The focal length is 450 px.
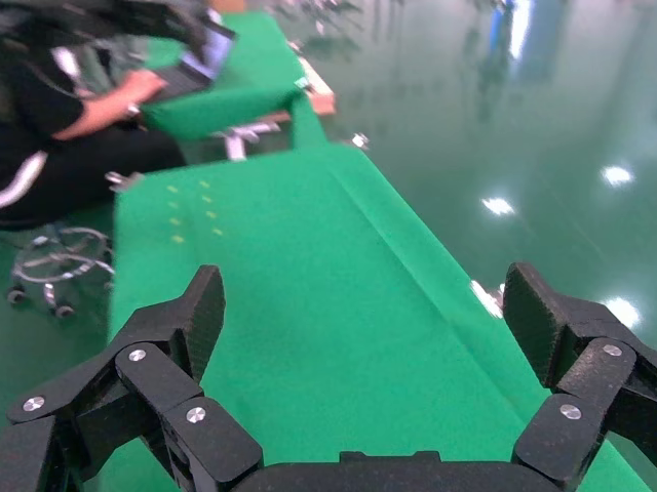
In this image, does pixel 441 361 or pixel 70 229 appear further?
pixel 70 229

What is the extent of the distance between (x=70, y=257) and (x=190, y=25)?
1.493 metres

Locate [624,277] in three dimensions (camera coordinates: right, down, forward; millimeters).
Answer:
(998, 106, 1478)

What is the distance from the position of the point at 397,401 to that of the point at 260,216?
0.466 meters

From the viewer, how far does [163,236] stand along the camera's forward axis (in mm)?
865

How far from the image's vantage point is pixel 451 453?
50.9 cm

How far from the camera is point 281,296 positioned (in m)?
0.720

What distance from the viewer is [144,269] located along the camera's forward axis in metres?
0.797

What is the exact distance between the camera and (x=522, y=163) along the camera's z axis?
80.03 inches

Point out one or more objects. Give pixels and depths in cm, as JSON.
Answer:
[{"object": "seated person", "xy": [32, 123], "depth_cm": 111.4}, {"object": "green cloth", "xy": [309, 288], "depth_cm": 72.8}]

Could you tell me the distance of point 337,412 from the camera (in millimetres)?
561

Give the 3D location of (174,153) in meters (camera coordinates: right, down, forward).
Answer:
(-0.467, -0.281, 1.365)

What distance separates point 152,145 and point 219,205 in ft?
1.738

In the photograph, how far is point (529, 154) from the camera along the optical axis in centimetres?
208.6

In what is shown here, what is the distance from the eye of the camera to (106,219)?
5.589 feet

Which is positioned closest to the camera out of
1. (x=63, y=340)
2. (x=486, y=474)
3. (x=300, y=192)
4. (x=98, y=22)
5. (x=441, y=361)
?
(x=486, y=474)

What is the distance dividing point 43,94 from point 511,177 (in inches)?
68.06

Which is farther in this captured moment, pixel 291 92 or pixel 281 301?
pixel 291 92
